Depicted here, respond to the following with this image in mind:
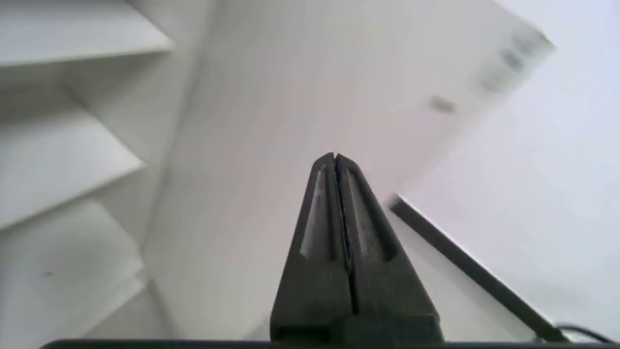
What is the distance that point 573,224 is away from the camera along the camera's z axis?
58.2 centimetres

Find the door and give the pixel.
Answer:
(291,87)
